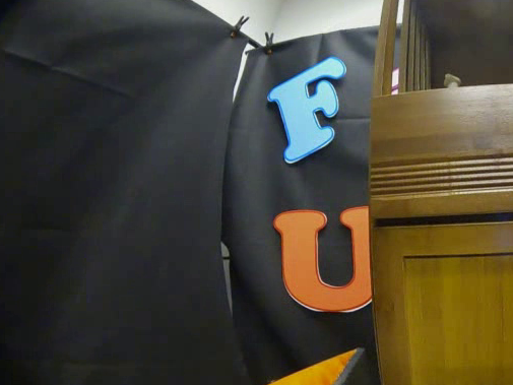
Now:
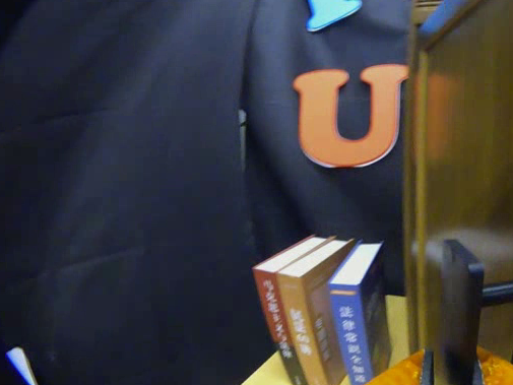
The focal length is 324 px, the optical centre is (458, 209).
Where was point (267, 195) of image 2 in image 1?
[256, 329]
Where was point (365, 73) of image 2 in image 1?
[344, 216]
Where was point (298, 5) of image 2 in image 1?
[273, 130]
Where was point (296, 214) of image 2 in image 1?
[284, 349]
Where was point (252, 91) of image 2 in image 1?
[233, 227]
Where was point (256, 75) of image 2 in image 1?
[236, 209]
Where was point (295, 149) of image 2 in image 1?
[280, 290]
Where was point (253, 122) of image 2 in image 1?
[236, 259]
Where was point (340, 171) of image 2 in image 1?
[327, 315]
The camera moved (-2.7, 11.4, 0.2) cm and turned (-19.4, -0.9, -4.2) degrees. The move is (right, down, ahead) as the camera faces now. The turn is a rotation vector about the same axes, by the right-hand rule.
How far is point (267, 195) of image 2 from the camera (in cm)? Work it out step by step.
In image 1: (256, 329)
Lens distortion: too large to triangulate
Depth by eye ≈ 75.7 cm
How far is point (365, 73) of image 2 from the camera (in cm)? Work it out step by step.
In image 1: (344, 216)
Lens distortion: too large to triangulate
Depth by eye ≈ 66.4 cm
